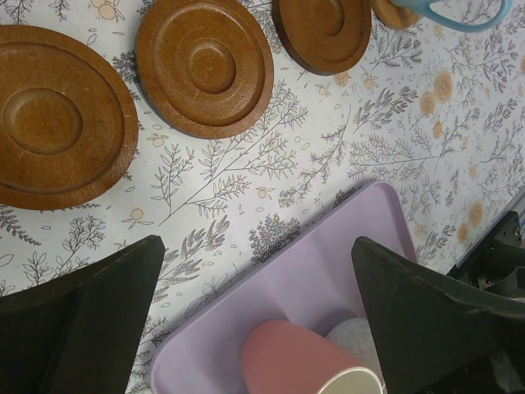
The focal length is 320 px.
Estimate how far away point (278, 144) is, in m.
0.29
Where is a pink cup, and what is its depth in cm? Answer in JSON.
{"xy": [287, 359], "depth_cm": 23.6}
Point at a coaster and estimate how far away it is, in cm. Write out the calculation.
Pixel: (70, 123)
Edge pixels: (68, 37), (68, 206)
Size in pixels = 206 - 37 = 169 px
Actual size ≈ 10.4 cm
Distance from the camera = focal length · actual size / size in pixels = 320 · 10.4 / 169 = 19.7 cm
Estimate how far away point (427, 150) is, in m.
0.40
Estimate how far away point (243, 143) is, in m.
0.27
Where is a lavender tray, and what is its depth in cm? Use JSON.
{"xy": [305, 286], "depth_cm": 32.0}
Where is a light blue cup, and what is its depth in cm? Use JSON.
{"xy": [451, 24], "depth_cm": 30.2}
